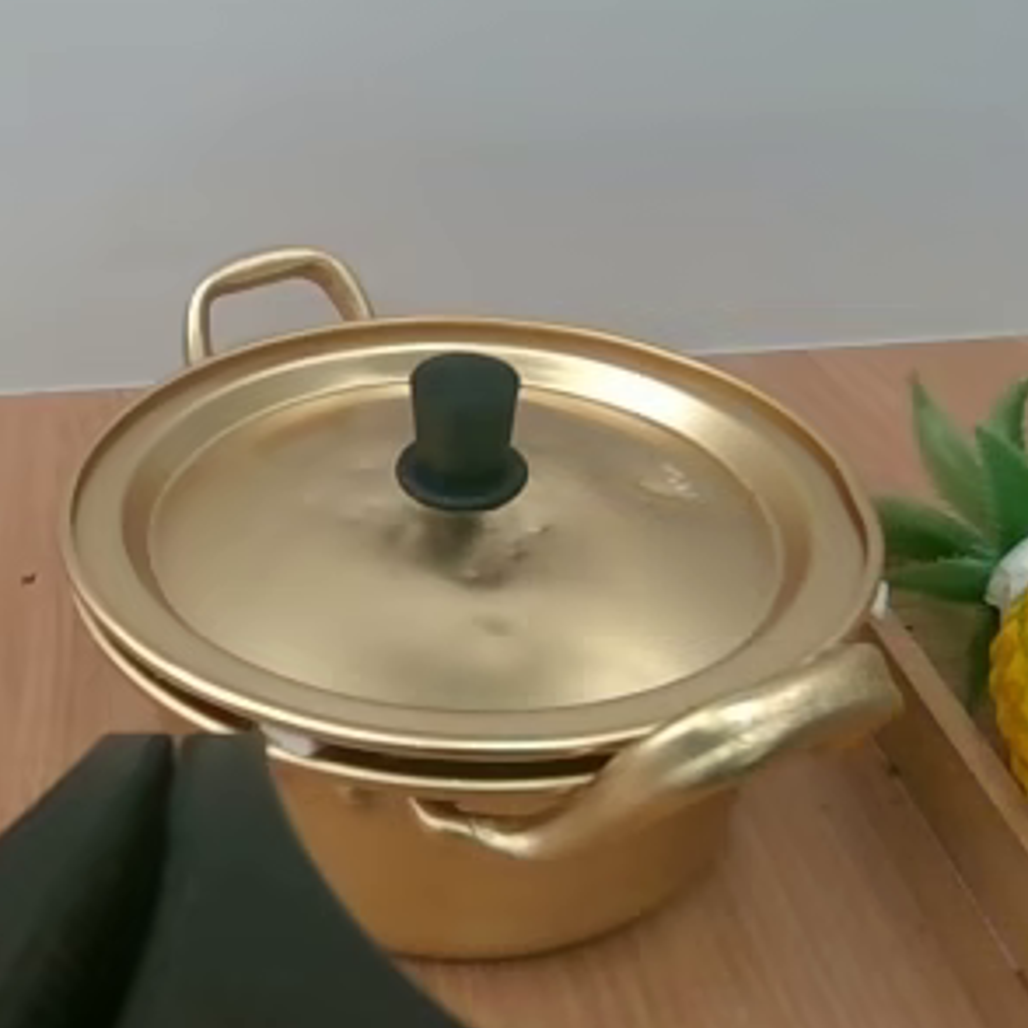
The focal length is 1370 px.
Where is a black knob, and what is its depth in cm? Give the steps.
Position in the image: (466, 435)
Edge pixels: (461, 354), (461, 515)
Apparent span = 515 - 354 = 161 px
True span: about 3.3 cm
Distance = focal length * true span / apparent span = 1370 * 3.3 / 161 = 28.1 cm
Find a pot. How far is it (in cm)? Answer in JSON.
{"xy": [519, 861], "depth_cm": 22.7}
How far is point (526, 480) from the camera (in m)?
0.286
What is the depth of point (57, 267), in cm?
46.7
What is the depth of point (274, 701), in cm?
23.2
